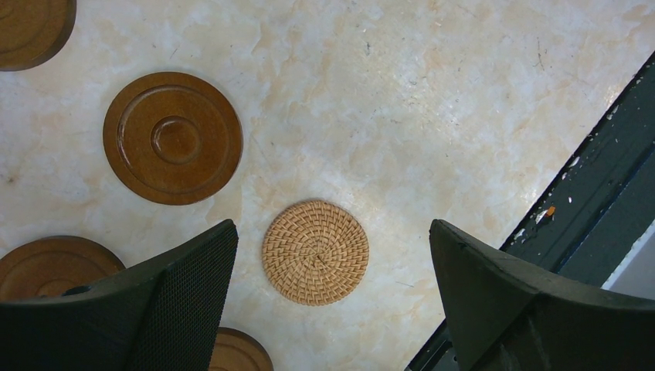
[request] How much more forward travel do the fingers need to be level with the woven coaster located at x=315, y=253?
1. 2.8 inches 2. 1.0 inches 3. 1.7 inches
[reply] 1
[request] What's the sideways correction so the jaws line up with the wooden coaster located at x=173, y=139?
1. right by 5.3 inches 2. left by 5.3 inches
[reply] 2
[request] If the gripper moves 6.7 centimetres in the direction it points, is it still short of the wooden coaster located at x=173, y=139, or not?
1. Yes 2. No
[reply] 1
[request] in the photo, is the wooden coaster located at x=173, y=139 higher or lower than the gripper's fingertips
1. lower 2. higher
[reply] 2
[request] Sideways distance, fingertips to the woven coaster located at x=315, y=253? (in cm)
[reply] left by 1.6 centimetres
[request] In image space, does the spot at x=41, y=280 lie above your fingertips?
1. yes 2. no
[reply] 2
